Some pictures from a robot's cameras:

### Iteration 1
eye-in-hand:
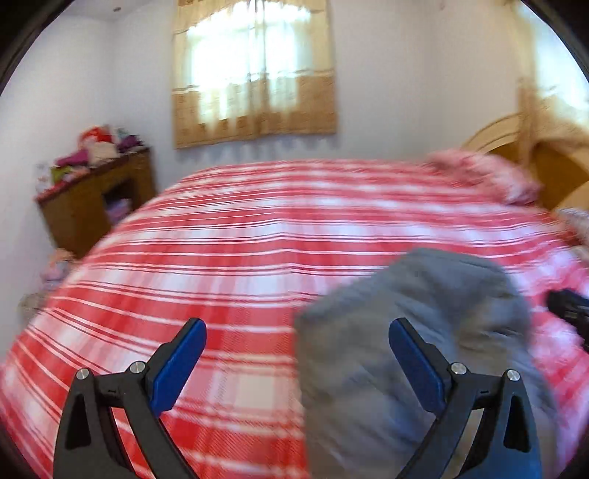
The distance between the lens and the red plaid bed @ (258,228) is 52.8 centimetres.
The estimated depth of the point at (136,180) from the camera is 157.5 centimetres.
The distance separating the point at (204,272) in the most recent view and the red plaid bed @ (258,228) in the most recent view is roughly 17.9 centimetres.
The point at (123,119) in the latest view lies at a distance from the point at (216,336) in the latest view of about 247.7 centimetres.

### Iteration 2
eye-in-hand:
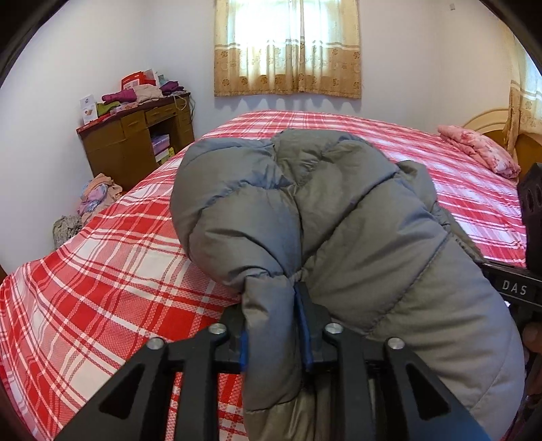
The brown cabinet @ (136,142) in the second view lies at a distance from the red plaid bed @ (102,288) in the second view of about 146.6 centimetres.
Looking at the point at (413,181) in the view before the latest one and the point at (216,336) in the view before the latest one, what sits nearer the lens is the point at (216,336) in the view before the latest one.
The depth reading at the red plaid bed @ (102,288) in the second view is 19.5 centimetres.
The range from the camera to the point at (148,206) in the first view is 73.6 centimetres.
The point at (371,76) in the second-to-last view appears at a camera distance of 145.4 centimetres.
